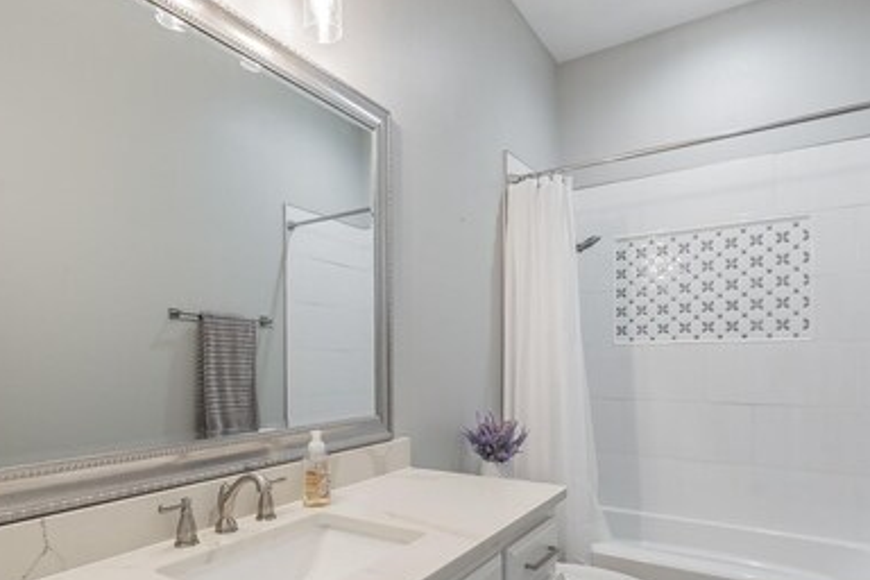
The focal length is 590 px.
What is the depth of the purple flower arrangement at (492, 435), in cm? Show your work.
Endpoints: (463, 436), (528, 436)
Real size ≈ 22.7 cm
Apparent size = 528 - 463 = 65 px
Distance = focal length × real size / apparent size = 590 × 22.7 / 65 = 206.0 cm
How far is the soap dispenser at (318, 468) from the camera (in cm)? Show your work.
Endpoints: (316, 429), (316, 507)
Real size ≈ 18.4 cm
Apparent size = 507 - 429 = 78 px
Distance = focal length × real size / apparent size = 590 × 18.4 / 78 = 139.2 cm
